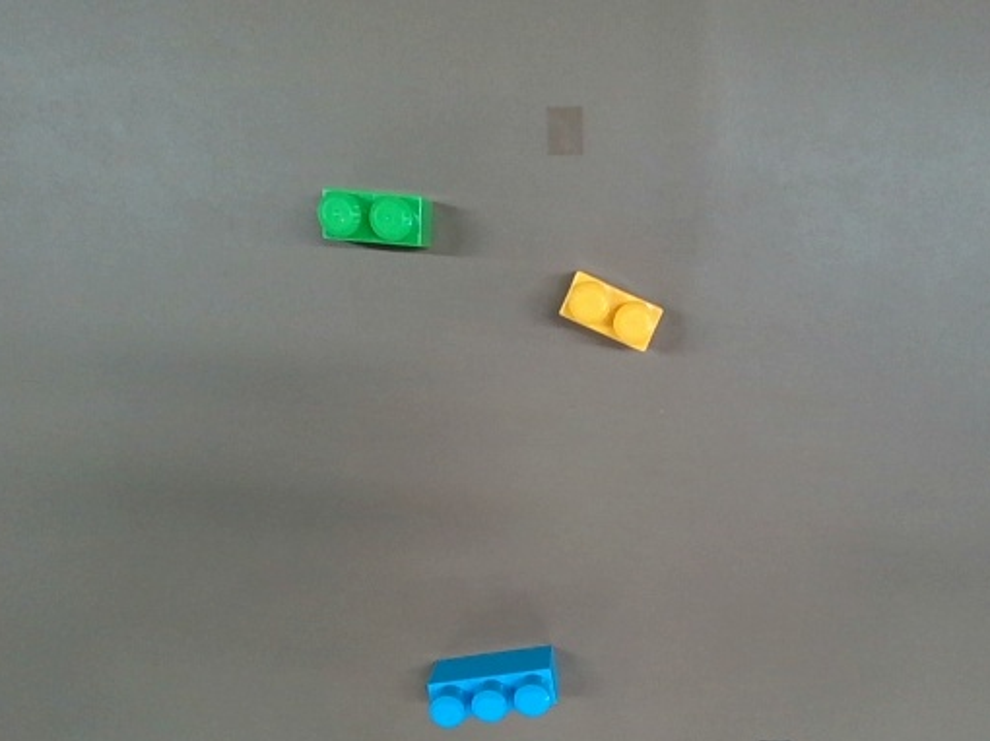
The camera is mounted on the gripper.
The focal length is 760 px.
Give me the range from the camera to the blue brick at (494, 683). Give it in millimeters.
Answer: about 558 mm
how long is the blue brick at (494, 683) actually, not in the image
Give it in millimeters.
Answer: about 96 mm
